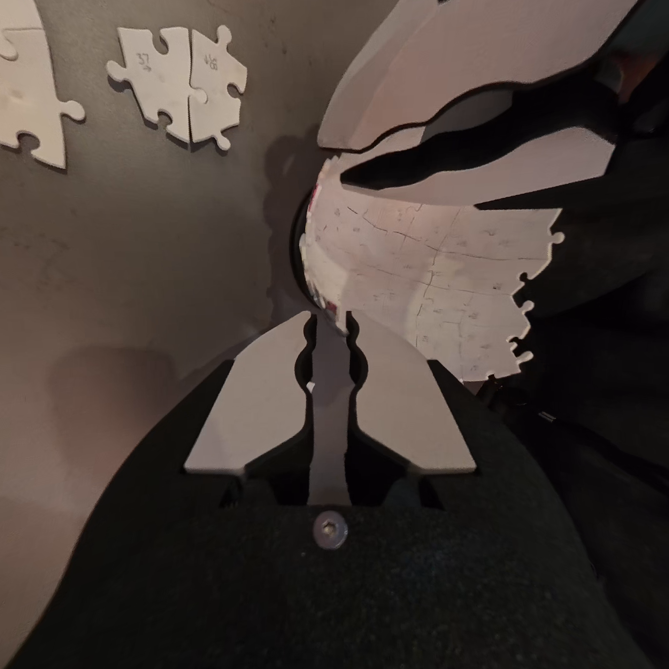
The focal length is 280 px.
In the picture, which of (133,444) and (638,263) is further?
(638,263)

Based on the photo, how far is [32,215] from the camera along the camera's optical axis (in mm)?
105

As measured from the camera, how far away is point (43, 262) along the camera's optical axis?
110 mm

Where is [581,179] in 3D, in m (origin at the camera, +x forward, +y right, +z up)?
(0.095, 0.084, 0.053)

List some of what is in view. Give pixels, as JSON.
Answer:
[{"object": "dark ring-shaped stand", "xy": [295, 235]}]

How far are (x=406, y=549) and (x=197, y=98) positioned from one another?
173 millimetres

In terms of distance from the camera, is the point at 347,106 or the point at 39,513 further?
the point at 39,513

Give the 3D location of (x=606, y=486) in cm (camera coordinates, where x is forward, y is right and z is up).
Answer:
(25.3, 24.5, -13.7)

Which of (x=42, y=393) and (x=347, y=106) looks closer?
(x=347, y=106)

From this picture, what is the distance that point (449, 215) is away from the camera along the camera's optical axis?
0.174 meters

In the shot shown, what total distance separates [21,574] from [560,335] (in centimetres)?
48.0

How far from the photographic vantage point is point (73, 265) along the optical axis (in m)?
0.115

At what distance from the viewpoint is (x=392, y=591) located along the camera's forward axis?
0.042 m

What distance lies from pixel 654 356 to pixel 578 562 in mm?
329

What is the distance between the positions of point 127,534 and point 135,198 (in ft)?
0.416

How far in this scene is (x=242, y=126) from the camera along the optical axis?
0.448 ft

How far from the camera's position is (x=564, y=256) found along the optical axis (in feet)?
0.929

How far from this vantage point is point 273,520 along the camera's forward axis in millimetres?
50
